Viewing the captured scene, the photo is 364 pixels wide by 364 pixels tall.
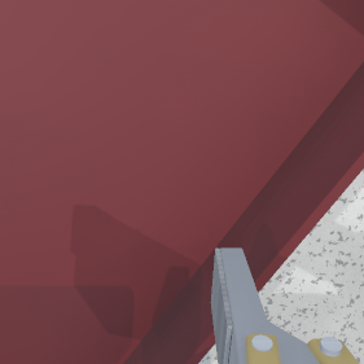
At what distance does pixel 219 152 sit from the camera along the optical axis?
0.657ft

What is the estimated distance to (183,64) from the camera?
0.626ft

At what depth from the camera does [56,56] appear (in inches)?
7.40

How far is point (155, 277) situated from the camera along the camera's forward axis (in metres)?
0.214

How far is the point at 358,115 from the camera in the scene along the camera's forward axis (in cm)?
16.8

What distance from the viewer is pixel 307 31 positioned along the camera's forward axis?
19.0 cm

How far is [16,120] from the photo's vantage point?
19.4 cm

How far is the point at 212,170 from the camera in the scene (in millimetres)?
202

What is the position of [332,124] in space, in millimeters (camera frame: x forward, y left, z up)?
(182, -53, 20)

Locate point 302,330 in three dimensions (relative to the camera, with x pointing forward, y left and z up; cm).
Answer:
(22.6, -5.4, -6.7)

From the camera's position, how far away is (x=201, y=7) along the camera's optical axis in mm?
186
